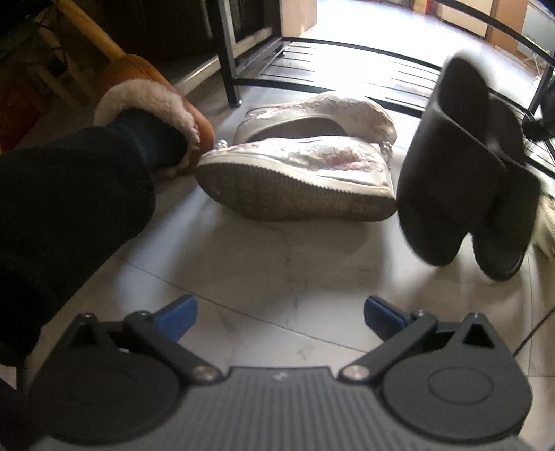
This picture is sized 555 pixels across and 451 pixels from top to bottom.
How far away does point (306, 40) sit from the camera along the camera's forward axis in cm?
56.2

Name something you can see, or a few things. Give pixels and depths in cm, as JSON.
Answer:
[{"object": "orange fur-lined slipper", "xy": [152, 104], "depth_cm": 27.7}]

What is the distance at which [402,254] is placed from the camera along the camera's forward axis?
28.4 centimetres

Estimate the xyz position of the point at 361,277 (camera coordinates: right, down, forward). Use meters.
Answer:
(0.091, 0.043, 0.273)

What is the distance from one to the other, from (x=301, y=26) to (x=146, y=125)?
2.656 feet

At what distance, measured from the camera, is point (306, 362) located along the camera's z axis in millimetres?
231

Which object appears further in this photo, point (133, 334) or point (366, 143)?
point (366, 143)

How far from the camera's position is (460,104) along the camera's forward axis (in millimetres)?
157

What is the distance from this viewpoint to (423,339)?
0.076 meters

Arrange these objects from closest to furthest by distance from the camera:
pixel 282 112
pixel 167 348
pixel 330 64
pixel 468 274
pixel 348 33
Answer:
pixel 167 348 → pixel 468 274 → pixel 282 112 → pixel 330 64 → pixel 348 33

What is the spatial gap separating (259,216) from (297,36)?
2.637 feet

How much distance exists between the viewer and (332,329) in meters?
0.247

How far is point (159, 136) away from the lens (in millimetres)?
293

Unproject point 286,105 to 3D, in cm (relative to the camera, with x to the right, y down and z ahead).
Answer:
(1.1, -18.6, 33.4)

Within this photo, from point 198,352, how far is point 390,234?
25.8 centimetres

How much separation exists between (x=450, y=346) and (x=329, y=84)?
572mm

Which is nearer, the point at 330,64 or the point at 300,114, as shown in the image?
the point at 300,114

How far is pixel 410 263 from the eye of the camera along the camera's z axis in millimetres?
278
